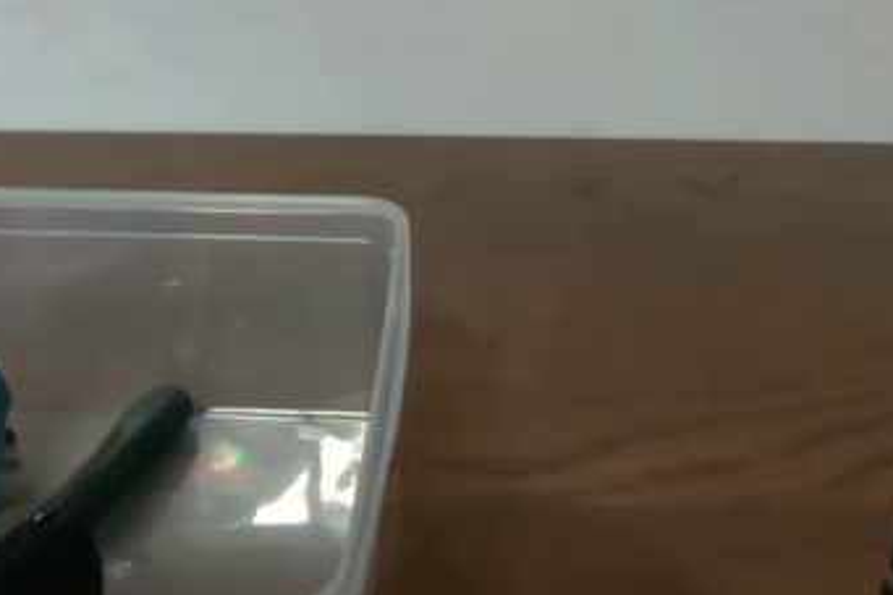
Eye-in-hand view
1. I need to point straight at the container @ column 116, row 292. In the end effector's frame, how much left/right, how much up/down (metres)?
left 0.14 metres, down 0.08 metres
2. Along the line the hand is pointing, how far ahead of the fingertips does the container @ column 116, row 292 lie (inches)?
~9 inches
